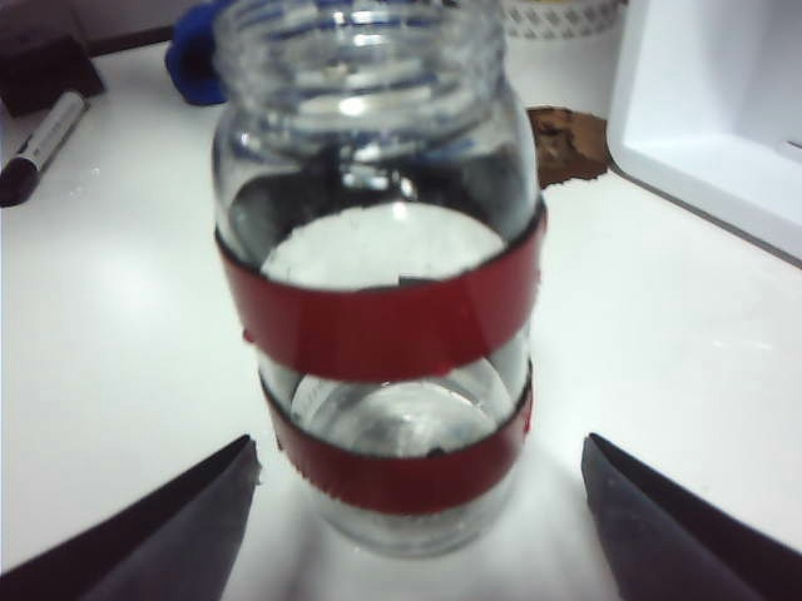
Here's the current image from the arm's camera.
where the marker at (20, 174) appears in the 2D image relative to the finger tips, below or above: above
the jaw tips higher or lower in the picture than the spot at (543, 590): higher
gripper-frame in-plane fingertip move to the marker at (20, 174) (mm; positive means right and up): (-208, -23)
